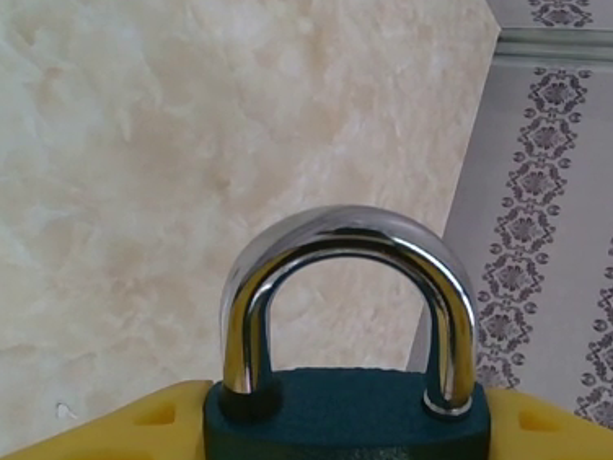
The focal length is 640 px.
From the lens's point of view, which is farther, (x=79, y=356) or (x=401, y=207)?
(x=401, y=207)

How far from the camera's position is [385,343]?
2.139 ft

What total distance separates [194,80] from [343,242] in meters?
0.304

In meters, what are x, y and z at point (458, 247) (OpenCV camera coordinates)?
(0.186, 0.020, 0.775)

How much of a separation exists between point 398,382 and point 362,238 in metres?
0.023

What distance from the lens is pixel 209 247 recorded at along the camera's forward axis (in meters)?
0.404

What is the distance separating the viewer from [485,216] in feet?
2.556

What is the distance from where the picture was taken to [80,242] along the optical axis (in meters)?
0.323

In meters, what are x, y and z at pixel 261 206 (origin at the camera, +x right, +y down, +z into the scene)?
(-0.030, -0.016, 0.439)

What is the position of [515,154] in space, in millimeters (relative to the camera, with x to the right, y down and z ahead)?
(262, -95, 784)

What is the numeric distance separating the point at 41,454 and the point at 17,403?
26.7cm

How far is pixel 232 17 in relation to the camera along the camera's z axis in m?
0.380

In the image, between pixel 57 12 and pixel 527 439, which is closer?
pixel 527 439

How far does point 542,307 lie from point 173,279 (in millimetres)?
487

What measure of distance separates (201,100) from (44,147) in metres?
0.103

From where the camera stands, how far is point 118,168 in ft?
1.094

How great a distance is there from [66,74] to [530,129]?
625 millimetres

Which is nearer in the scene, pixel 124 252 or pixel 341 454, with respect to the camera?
pixel 341 454

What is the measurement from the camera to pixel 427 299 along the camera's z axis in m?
0.084

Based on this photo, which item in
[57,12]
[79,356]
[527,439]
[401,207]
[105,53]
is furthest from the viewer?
[401,207]

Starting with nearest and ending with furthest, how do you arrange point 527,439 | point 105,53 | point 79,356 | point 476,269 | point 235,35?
point 527,439 → point 105,53 → point 79,356 → point 235,35 → point 476,269

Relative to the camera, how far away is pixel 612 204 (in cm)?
71.2

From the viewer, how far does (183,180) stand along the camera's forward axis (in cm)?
37.3
